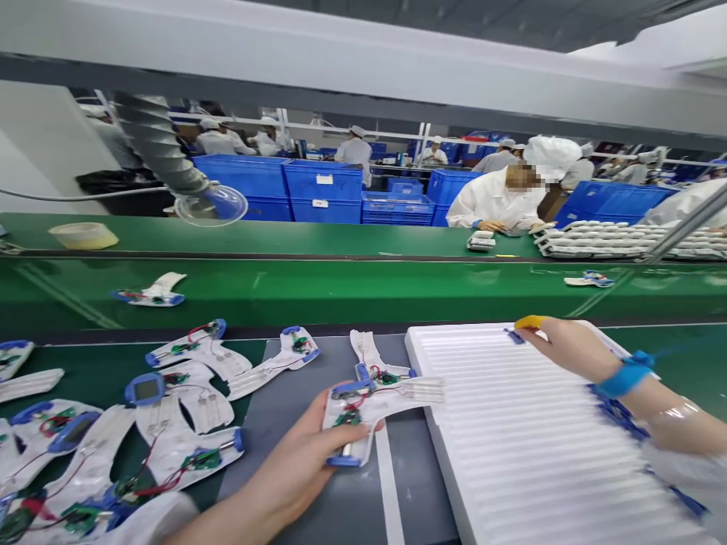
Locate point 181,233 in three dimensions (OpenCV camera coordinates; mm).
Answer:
(-720, -204, 1012)

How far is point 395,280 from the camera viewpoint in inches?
46.44

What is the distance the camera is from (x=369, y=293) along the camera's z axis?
1.157 m

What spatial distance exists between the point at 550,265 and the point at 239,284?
1.221 meters

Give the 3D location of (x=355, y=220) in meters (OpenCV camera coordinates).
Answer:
(-0.065, -0.601, 2.078)

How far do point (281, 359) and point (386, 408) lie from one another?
0.705ft

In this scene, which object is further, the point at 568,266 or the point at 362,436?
the point at 568,266

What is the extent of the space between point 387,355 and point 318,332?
14.3cm

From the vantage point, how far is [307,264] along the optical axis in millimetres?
992

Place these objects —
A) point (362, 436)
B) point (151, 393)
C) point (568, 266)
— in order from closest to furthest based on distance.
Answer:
1. point (362, 436)
2. point (151, 393)
3. point (568, 266)

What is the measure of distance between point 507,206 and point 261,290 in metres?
1.275

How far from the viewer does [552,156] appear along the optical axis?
0.838 metres

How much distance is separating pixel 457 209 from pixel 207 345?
4.159 feet

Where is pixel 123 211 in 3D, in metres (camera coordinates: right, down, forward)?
(-1.661, -0.561, 1.808)

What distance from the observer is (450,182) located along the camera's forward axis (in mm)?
1834

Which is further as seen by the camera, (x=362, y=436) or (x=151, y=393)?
(x=151, y=393)

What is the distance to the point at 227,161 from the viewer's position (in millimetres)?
1621

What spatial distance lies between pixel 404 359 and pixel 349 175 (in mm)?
1787

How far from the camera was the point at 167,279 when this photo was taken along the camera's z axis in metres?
0.620

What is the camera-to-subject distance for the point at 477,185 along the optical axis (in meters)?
1.101

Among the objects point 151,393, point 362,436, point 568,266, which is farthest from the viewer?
point 568,266

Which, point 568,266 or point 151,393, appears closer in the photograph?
point 151,393

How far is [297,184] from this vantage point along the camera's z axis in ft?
5.822
